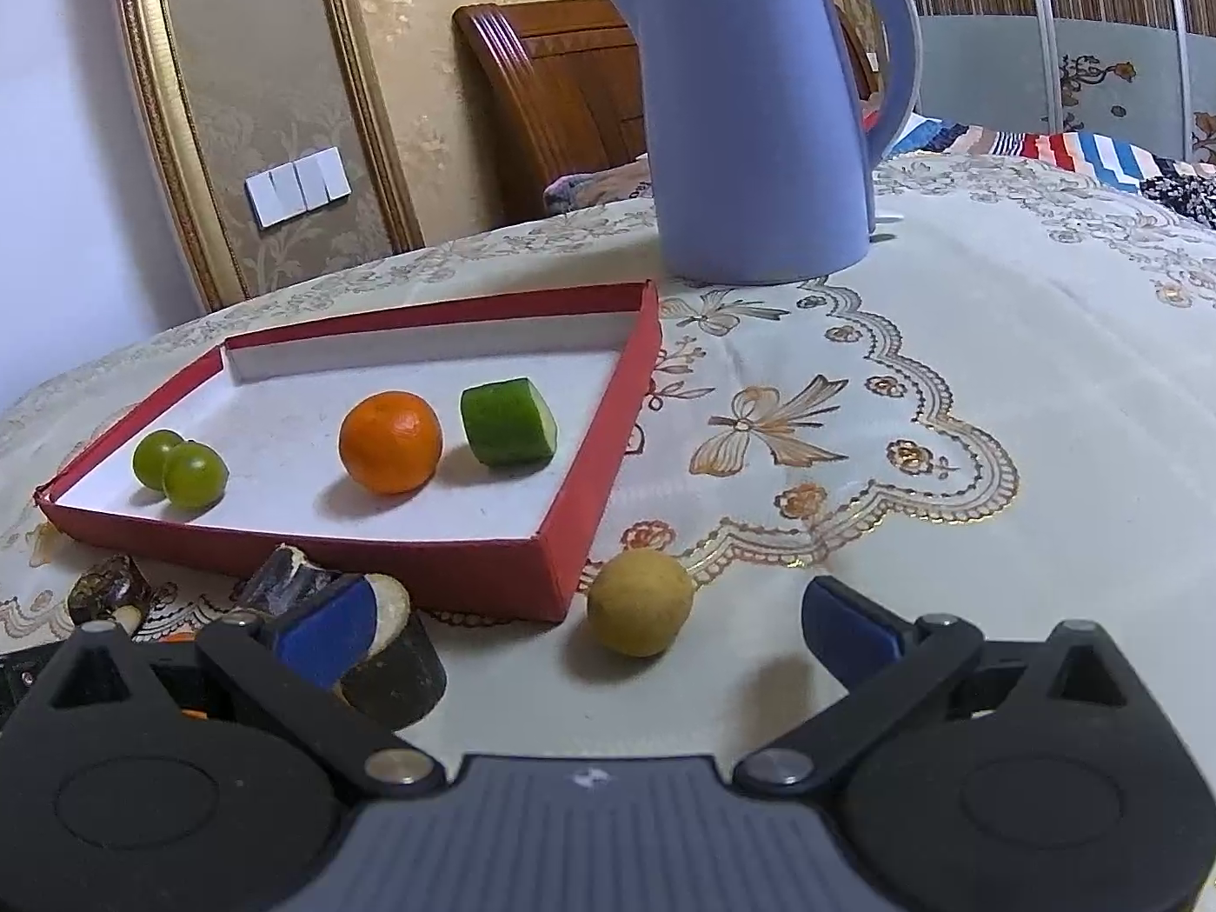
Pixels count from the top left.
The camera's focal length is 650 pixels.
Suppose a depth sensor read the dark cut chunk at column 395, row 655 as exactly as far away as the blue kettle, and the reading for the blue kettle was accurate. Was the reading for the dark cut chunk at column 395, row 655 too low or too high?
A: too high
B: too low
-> A: too high
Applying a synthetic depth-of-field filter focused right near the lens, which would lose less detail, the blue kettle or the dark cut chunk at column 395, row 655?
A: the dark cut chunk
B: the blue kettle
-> A: the dark cut chunk
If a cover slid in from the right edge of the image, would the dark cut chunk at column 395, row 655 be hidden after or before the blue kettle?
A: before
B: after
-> B: after
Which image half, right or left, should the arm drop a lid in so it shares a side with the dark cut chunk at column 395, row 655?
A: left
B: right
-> A: left
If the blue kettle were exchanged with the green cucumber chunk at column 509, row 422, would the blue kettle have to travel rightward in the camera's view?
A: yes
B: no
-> B: no
